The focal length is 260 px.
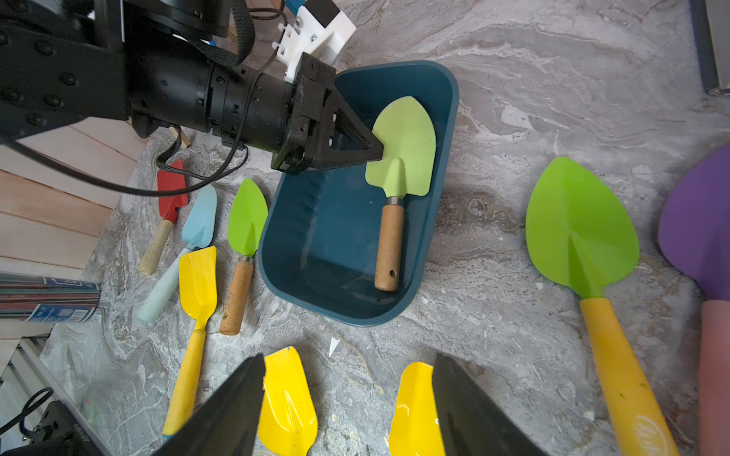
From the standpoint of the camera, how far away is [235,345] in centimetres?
31.4

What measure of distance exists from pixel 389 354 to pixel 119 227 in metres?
0.56

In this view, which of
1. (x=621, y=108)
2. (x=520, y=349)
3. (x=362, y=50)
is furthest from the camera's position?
(x=362, y=50)

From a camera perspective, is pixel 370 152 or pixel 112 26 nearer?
pixel 112 26

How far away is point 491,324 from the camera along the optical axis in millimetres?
223

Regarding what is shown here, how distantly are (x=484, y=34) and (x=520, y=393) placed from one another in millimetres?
365

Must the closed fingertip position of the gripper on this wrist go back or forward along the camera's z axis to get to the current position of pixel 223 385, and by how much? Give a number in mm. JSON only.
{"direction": "back", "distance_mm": 17}

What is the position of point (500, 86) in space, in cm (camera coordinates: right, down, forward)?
(17.0, -14.6, 28.8)

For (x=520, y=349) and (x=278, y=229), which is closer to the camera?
(x=520, y=349)

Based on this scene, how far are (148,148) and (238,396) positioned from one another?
65.5 cm

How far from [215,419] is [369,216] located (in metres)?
0.24

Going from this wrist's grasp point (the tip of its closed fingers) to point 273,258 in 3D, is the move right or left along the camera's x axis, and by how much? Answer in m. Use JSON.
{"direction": "left", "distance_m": 0.080}

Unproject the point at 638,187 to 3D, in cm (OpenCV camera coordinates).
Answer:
(24.2, -2.9, 21.4)

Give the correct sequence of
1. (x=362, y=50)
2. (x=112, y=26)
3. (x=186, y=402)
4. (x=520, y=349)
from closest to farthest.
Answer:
1. (x=112, y=26)
2. (x=520, y=349)
3. (x=186, y=402)
4. (x=362, y=50)

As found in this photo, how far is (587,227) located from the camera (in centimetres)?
21.2

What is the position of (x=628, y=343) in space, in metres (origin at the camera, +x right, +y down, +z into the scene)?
(0.190, 0.076, 0.174)

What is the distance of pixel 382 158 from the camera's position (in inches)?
10.46

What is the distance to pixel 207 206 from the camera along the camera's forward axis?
398 millimetres

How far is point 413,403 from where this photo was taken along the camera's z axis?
0.21 metres

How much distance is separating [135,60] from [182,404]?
0.32m

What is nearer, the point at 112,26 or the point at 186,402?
the point at 112,26

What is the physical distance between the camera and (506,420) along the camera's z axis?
63mm

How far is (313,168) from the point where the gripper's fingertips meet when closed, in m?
0.16

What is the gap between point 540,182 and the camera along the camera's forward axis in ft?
0.75

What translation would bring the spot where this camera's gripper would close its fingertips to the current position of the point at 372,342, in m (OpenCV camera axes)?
(0.021, 0.059, 0.161)

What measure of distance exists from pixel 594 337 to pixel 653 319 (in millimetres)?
47

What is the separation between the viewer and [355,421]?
9.42 inches
